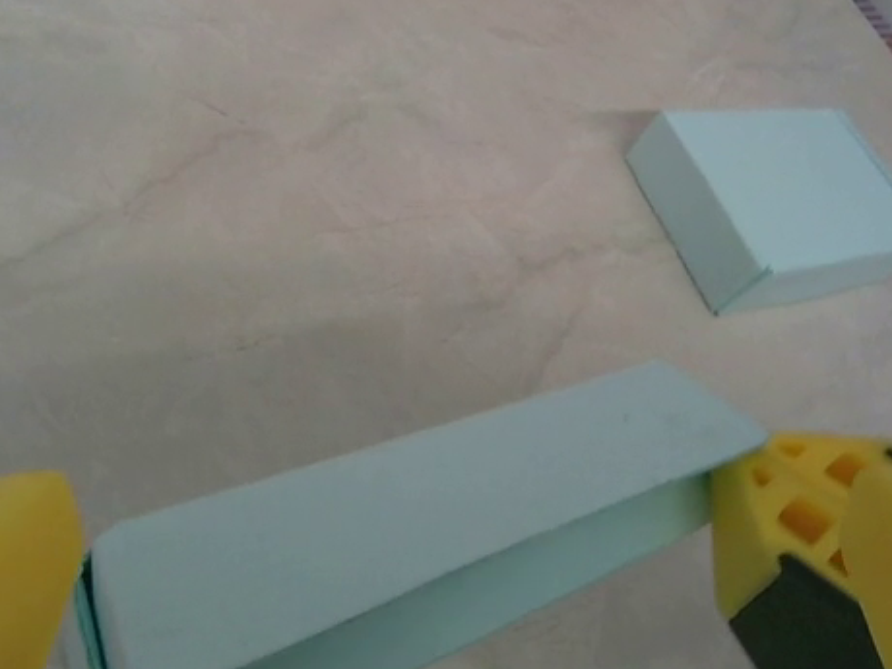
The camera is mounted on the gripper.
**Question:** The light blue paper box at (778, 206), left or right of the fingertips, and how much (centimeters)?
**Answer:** 16.6 cm to the right, roughly.

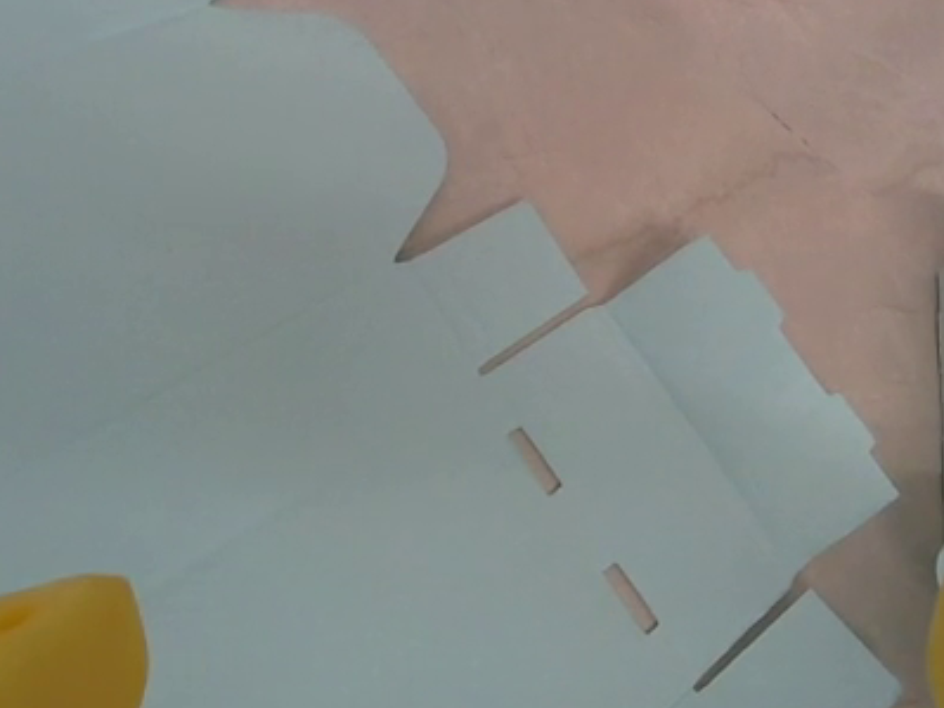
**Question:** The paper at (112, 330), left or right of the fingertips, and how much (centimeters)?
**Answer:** 10.7 cm to the left, roughly.

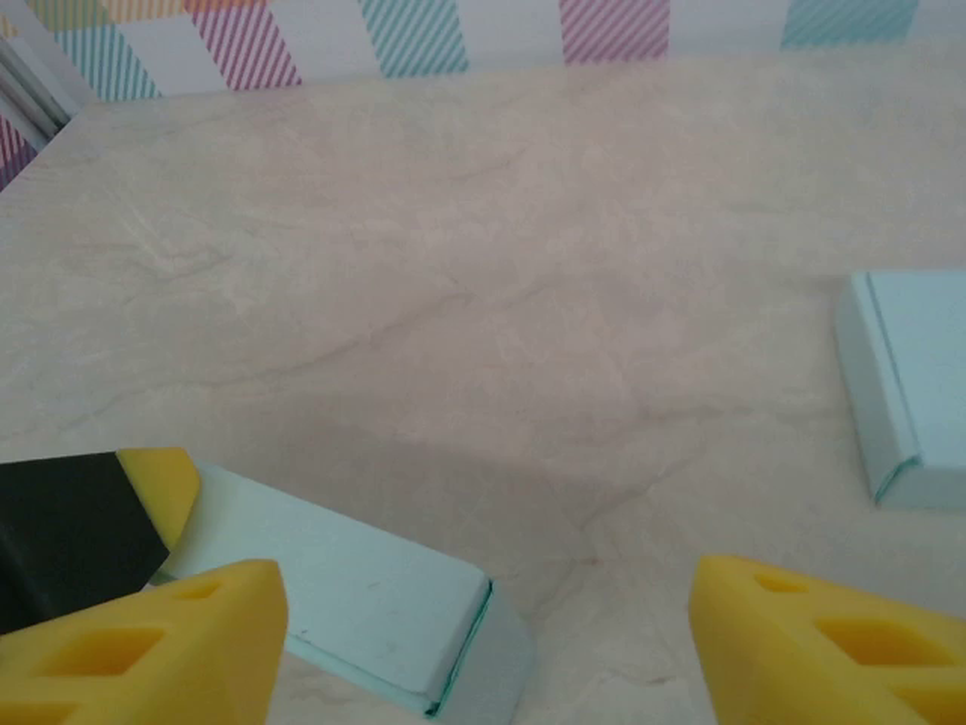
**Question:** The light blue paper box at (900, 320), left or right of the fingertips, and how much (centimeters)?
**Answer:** 18.8 cm to the right, roughly.

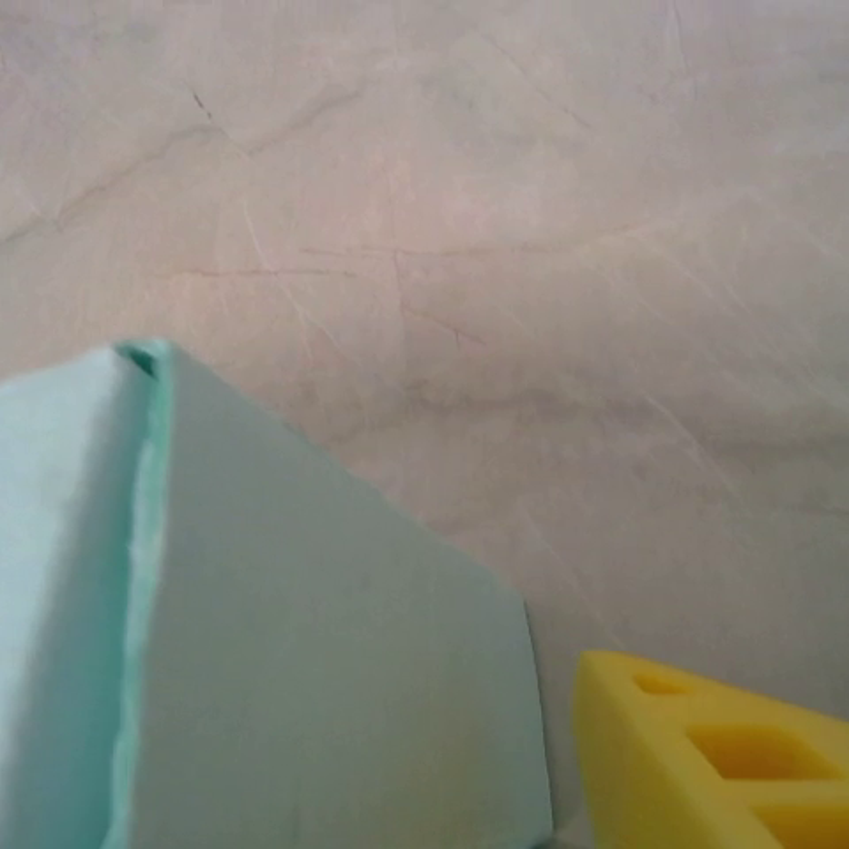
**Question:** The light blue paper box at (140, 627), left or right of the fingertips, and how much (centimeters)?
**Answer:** 2.0 cm to the left, roughly.

